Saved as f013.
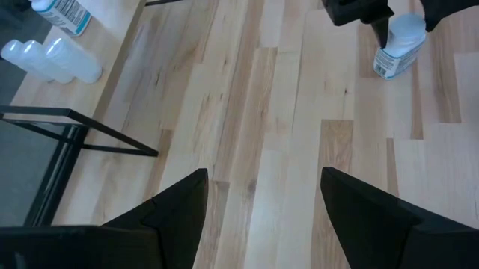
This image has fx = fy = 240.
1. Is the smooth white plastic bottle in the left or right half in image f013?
Left
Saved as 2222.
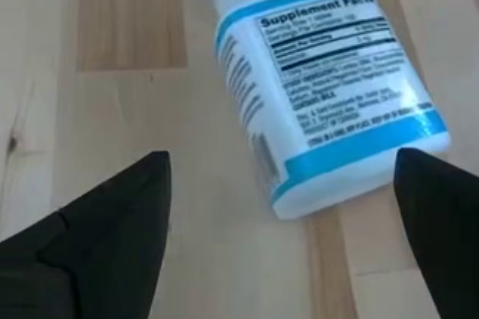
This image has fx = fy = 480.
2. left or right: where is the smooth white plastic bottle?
Right
